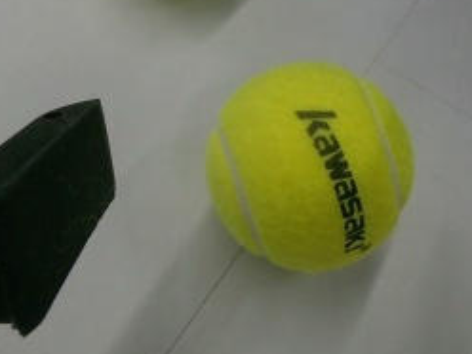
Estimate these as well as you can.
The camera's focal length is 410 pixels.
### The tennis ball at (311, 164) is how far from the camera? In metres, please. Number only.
0.106

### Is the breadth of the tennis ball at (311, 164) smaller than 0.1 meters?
yes

